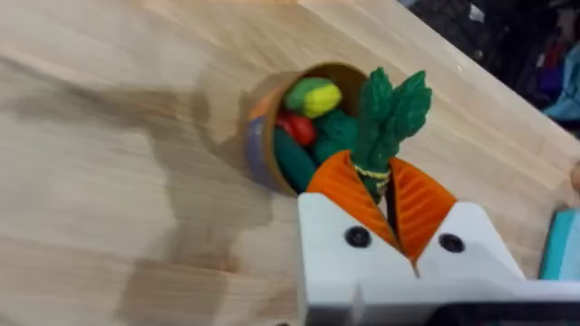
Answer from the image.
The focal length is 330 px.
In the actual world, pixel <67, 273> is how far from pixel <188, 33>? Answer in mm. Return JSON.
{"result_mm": 251}
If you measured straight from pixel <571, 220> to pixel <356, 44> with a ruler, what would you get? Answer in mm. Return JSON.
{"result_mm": 590}
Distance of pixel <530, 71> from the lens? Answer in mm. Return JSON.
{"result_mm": 1652}
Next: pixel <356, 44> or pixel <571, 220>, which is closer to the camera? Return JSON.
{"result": "pixel <356, 44>"}
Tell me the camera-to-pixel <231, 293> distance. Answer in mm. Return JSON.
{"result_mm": 351}
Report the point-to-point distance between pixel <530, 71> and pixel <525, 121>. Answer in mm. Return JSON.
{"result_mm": 1333}
